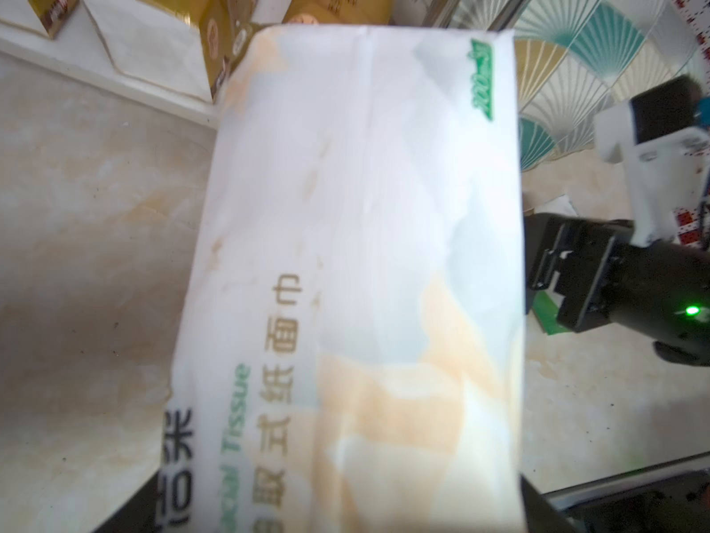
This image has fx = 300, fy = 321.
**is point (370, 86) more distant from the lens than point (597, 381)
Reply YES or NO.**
NO.

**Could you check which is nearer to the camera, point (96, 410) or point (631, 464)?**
point (96, 410)

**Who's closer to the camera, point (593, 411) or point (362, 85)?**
point (362, 85)

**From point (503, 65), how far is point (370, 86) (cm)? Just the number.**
3.5

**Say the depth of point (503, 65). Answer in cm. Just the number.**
7.9

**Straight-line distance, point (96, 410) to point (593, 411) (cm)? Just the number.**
50.9

